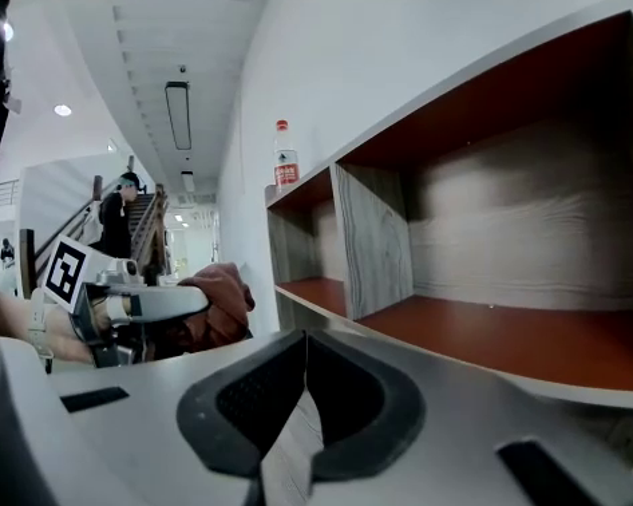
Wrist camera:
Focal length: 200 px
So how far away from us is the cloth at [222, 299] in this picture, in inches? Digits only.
6.8
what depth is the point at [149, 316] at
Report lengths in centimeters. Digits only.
14.8
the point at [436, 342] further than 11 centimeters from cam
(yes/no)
Yes
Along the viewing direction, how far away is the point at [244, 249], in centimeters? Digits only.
153.3
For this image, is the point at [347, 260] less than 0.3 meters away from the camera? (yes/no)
Yes
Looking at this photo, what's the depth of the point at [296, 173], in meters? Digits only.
0.487
